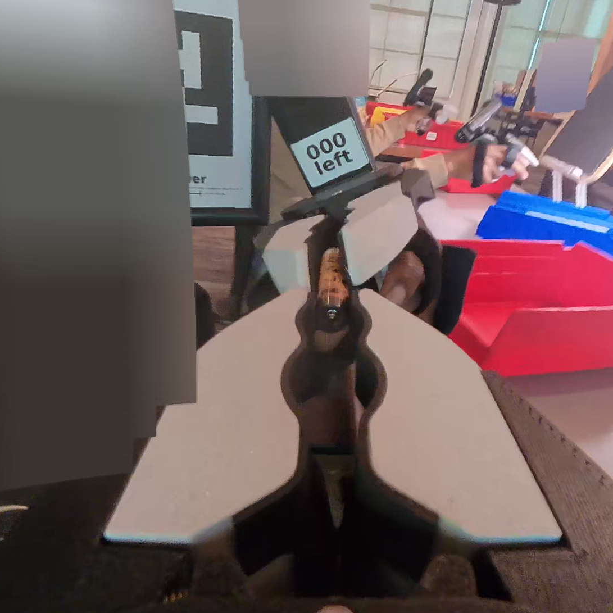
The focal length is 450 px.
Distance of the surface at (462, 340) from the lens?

I'd say 0.551 metres.

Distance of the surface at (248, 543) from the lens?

I'd say 0.067 metres.

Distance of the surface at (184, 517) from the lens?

I'd say 0.066 metres.

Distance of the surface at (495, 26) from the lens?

I'd say 4.937 metres.

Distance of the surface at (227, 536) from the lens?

I'd say 0.064 metres.

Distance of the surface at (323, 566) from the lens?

I'd say 0.329 metres.

